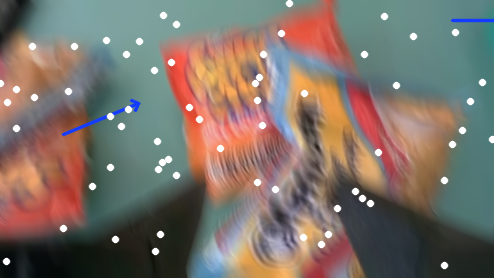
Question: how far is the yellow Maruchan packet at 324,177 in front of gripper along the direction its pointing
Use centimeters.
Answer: 0.7 centimeters.

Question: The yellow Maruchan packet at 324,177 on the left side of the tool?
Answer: No.

